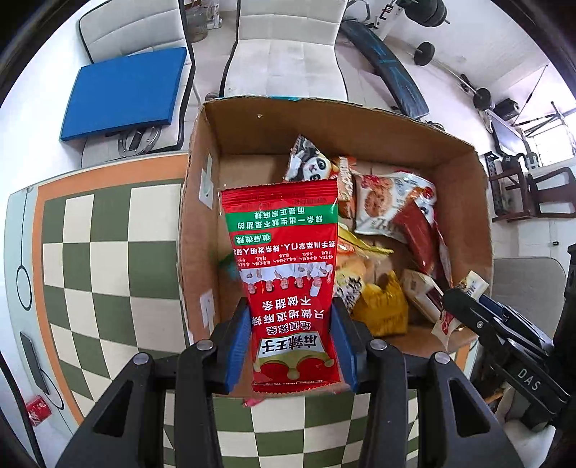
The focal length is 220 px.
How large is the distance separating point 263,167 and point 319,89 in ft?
1.86

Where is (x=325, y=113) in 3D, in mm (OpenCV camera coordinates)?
(33, -122, 177)

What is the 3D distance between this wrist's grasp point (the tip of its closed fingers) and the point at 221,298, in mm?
144

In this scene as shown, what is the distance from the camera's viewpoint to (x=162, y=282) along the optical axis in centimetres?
24.2

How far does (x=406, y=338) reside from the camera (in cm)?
22.6

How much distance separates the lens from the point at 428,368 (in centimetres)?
6.3

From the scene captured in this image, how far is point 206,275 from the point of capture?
0.644 ft

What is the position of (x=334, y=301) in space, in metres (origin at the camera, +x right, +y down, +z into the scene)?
(0.024, 0.030, 0.112)

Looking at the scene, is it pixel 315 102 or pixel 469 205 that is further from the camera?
pixel 469 205

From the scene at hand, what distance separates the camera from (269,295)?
108mm

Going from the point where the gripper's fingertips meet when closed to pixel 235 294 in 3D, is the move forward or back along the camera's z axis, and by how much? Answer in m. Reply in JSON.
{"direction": "forward", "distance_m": 0.119}

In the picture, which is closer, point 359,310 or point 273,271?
point 273,271

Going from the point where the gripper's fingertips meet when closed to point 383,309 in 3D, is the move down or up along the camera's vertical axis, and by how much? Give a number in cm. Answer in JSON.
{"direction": "down", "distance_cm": 3.9}

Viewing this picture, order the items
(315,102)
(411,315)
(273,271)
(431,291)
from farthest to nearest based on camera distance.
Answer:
(411,315) > (431,291) > (315,102) > (273,271)

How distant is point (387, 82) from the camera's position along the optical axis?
987mm

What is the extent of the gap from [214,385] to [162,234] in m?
0.23

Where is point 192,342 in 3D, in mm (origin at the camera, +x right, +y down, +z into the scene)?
(-73, 72, 141)

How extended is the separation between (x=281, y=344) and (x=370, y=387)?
6.1cm

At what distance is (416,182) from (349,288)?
190 millimetres

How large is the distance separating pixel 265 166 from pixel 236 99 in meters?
0.11

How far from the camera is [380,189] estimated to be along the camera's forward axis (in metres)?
0.25

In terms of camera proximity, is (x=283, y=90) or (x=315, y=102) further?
(x=283, y=90)

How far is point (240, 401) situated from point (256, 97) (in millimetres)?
360

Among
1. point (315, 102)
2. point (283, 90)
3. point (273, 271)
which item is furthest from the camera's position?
point (283, 90)

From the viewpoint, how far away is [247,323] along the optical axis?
4.02 inches

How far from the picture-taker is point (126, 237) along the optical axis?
0.24 metres

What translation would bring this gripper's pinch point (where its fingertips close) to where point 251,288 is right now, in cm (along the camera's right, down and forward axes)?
(-1.9, -1.3, -2.3)
